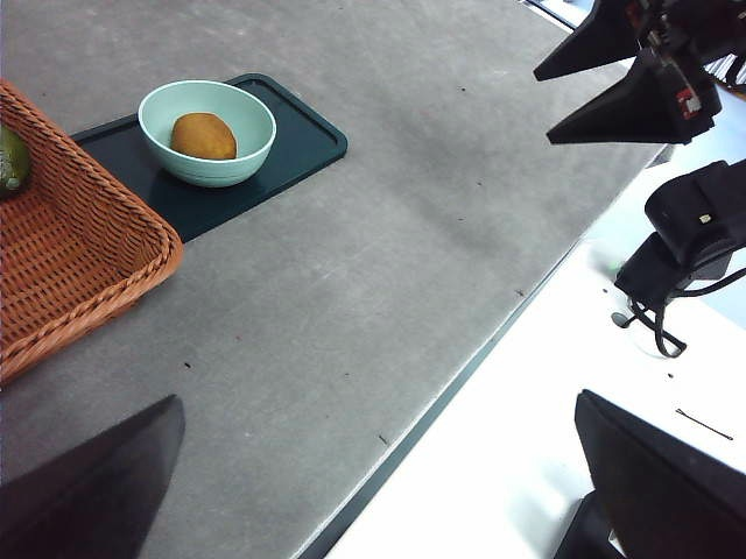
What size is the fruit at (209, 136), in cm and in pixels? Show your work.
Real span: about 5.4 cm
Opposite edges: (171, 136), (232, 136)
Span in the image = 232 - 171 = 61 px
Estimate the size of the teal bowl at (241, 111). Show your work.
Real span: about 12.0 cm
Opposite edges: (139, 110), (267, 153)
Span in the image = sqrt((267 - 139)^2 + (153 - 110)^2) = 135 px
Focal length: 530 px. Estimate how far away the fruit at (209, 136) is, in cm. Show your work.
Distance from the camera = focal length * real span / span in the image = 530 * 5.4 / 61 = 46.9 cm
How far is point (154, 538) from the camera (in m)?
0.323
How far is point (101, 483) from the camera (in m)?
0.092
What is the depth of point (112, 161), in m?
0.503
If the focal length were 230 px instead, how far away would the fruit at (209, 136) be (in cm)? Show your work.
Distance from the camera = focal length * real span / span in the image = 230 * 5.4 / 61 = 20.4 cm
